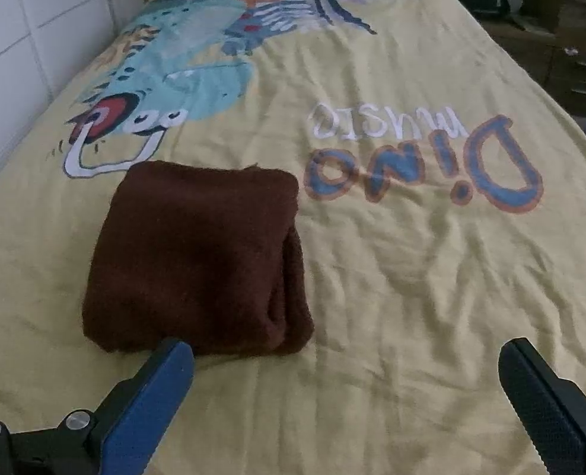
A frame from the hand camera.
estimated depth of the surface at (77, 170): 0.630 m
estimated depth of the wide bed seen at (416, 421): 0.287 m
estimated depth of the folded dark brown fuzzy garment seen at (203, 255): 0.351 m
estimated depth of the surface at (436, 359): 0.320 m
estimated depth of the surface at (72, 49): 1.378 m
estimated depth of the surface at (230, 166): 0.550 m
